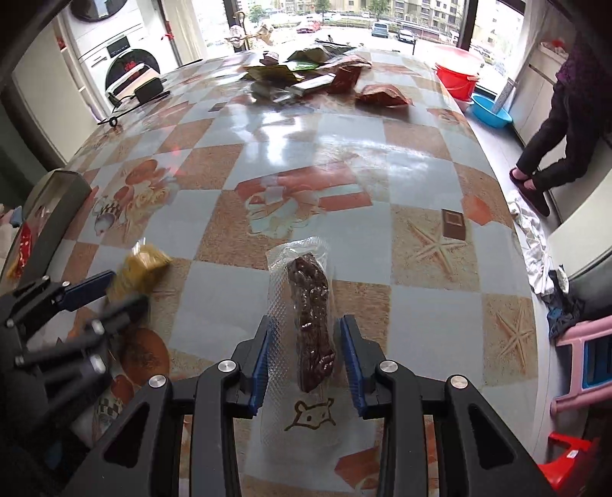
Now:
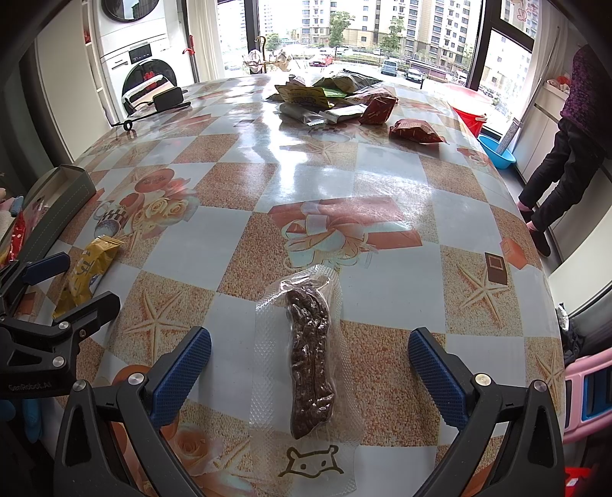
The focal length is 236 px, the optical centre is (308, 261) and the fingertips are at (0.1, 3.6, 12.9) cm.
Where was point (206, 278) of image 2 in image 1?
[186, 250]
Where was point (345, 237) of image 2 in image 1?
[299, 203]
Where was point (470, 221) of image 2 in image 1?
[429, 180]
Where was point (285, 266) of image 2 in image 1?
[247, 233]
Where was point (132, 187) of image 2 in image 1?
[123, 181]
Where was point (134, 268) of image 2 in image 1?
[129, 250]
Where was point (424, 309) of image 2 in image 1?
[368, 263]
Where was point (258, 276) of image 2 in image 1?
[225, 244]
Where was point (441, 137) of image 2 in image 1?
[409, 99]
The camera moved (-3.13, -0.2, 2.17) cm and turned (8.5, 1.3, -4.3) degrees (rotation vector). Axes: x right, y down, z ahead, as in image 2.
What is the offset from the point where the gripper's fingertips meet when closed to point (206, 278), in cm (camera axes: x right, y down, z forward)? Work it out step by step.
In image 1: (186, 250)
Lens distortion: too large to triangulate
Depth by eye: about 13.0 cm
Right of the camera: about -6.0 cm
Down from the camera: about 1.0 cm
Offset = (right, down, depth) - fingertips = (-6.0, 1.0, 13.0) - (0.1, 3.6, 12.9) = (-6.1, -2.6, 0.1) cm
Would the fingertips close on that exact spot? no
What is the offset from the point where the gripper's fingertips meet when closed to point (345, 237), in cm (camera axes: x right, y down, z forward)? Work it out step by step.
In image 1: (299, 203)
Lens distortion: small
Corrected for the turn = (299, 203) rotated by (-8.5, -1.3, 4.3) degrees = (297, 238)
Shift in x = 297 - 345 = -48 px
Pixels from centre = 297 - 308 = -11 px
Depth = (focal length * move right - pixels from centre * move ahead) / shift = (236 * (-3.13) - (-11) * 2.17) / (-48) = (-738.68 - (-23.87)) / (-48) = -714.81 / (-48) = 14.9 cm
Right of the camera = (x - centre x) * depth / focal length = (345 - 308) * 14.9 / 236 = 2.3 cm
Down from the camera = (y - centre y) * depth / focal length = (237 - 261) * 14.9 / 236 = -1.5 cm
Offset = (right, down, depth) - fingertips = (2.3, -1.5, 14.9) - (0.1, 3.6, 12.9) = (2.2, -5.1, 2.0) cm
Would the fingertips close on that exact spot? no
